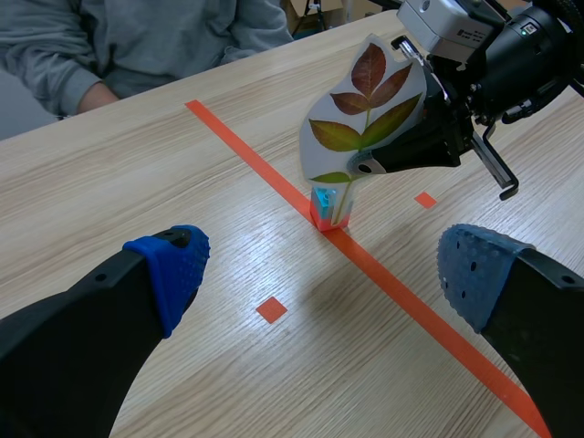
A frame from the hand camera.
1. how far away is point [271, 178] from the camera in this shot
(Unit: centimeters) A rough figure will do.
42
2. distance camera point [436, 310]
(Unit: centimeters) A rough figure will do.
32
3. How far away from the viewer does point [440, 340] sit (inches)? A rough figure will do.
12
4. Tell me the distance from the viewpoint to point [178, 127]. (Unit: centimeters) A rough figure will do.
47
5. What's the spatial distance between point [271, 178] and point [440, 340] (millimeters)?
244
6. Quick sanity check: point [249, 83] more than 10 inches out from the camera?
yep
